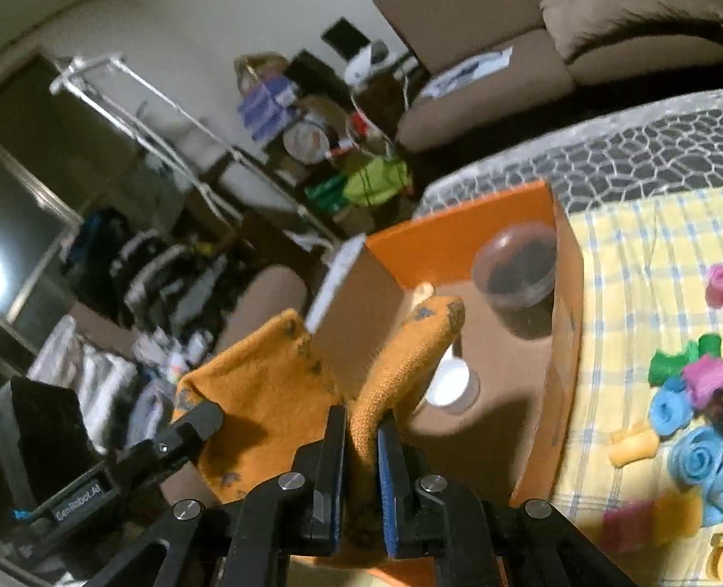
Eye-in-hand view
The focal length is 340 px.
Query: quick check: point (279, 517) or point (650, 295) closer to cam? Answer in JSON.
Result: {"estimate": "point (279, 517)"}
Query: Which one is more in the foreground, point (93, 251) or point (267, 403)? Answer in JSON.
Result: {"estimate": "point (267, 403)"}
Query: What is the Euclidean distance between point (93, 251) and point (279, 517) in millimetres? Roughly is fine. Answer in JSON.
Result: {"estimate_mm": 1137}
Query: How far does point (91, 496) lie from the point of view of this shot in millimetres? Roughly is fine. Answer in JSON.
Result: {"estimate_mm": 99}
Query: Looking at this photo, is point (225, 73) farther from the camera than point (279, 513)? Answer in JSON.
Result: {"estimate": true}
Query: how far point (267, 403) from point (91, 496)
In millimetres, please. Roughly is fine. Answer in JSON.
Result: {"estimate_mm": 117}
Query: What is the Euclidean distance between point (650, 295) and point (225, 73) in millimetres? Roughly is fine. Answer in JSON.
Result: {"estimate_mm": 2131}
